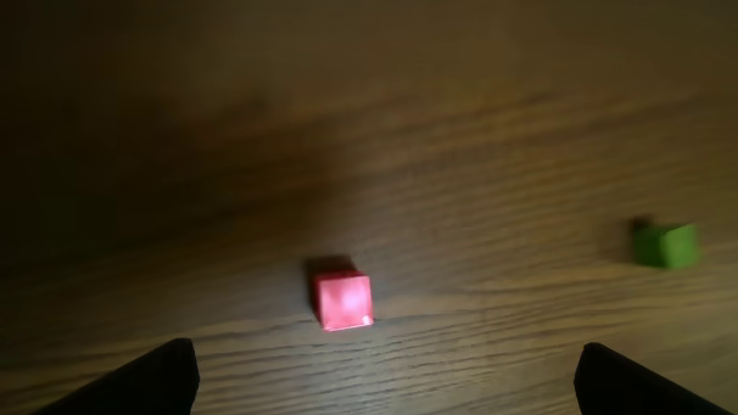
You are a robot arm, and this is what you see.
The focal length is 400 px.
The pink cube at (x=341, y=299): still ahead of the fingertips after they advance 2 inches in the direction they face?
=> yes
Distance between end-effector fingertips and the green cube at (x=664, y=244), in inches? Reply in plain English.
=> About 10.0 inches from the green cube at (x=664, y=244).
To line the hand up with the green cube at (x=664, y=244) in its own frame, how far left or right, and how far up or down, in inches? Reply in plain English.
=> Move the gripper 7.3 inches right and 2.3 inches down.
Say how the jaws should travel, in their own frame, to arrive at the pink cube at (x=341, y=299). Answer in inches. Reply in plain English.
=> In the end effector's own frame, reaching the pink cube at (x=341, y=299) takes a move of 0.9 inches left, 2.0 inches down and 3.5 inches forward.
